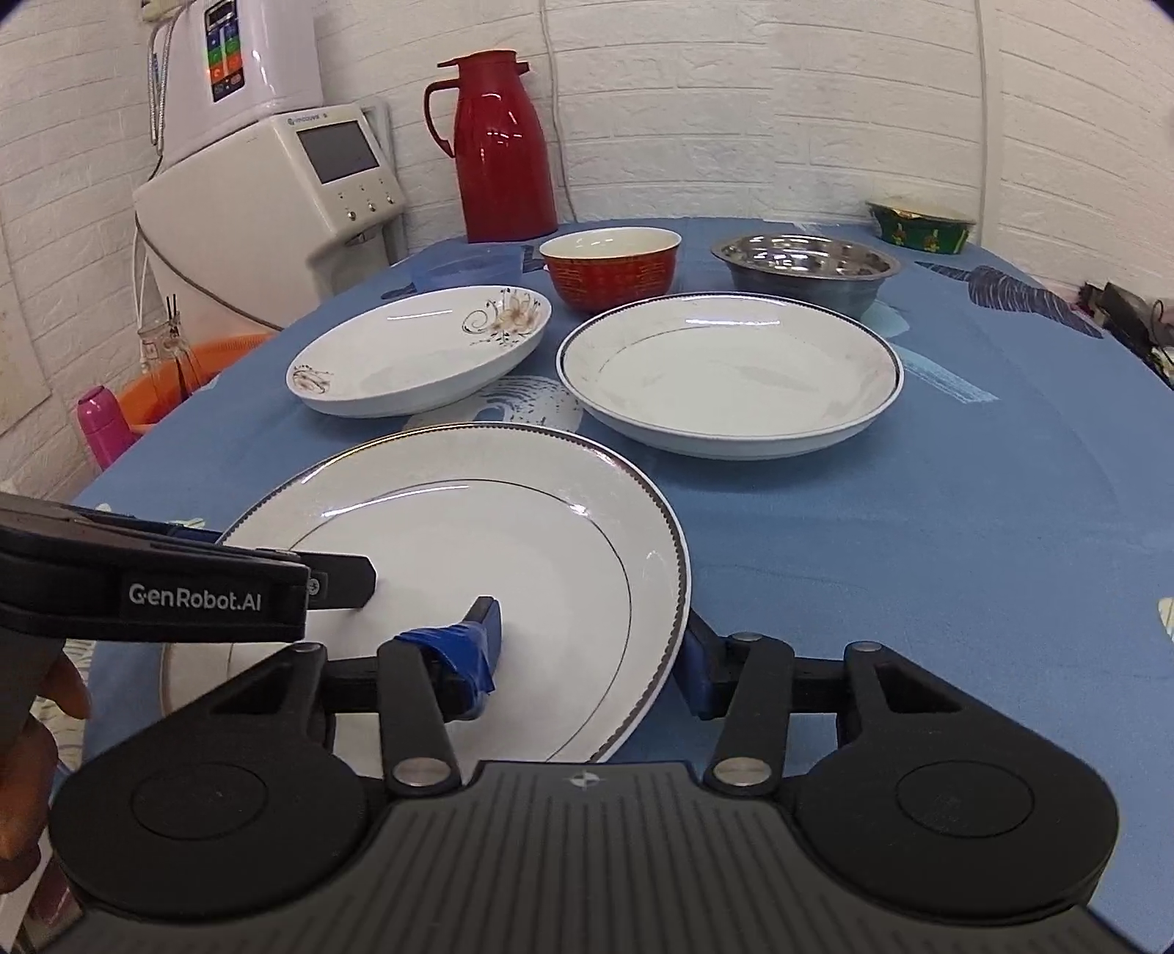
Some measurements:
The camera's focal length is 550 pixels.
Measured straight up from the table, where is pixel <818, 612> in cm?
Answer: About 0.0 centimetres
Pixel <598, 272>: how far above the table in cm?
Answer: About 4.3 centimetres
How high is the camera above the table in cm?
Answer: About 14.1 centimetres
